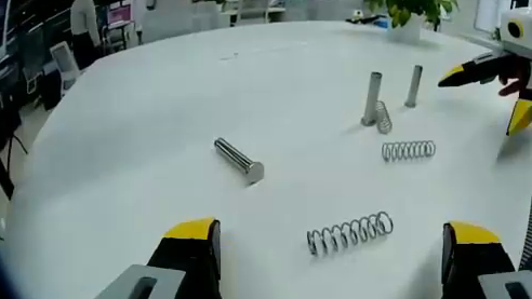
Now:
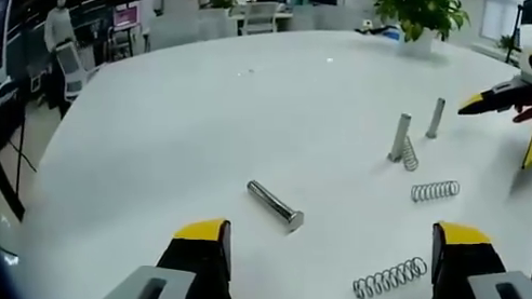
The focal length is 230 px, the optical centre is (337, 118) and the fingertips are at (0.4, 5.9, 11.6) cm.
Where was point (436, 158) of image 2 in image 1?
[414, 124]
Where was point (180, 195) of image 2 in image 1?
[155, 157]
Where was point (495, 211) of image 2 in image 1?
[480, 178]
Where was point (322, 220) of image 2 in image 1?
[285, 176]
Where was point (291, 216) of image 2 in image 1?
[249, 166]
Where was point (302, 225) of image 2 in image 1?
[263, 178]
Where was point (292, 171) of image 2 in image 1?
[262, 132]
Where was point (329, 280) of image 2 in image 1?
[285, 233]
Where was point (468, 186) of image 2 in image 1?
[449, 152]
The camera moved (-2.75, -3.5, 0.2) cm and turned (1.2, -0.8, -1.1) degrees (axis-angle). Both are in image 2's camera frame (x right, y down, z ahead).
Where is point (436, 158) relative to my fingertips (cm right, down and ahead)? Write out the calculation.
In image 1: (414, 124)
Lens distortion: too large to triangulate
Estimated depth ≈ 26.5 cm
Right of the camera ≈ 12.4 cm
Down from the camera ≈ 4.9 cm
Offset = (right, down, depth) − fingertips = (12.4, 4.9, 26.5) − (0.4, 5.9, 11.6) = (12.0, -1.0, 14.9) cm
Is that point where the fingertips would close? no
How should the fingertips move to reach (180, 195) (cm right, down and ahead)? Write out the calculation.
In image 1: (155, 157)
Lens distortion: too large to triangulate
Estimated depth ≈ 16.9 cm
Right of the camera ≈ -14.7 cm
Down from the camera ≈ 7.2 cm
Offset = (right, down, depth) − fingertips = (-14.7, 7.2, 16.9) − (0.4, 5.9, 11.6) = (-15.1, 1.3, 5.3) cm
Is that point where the fingertips would close? no
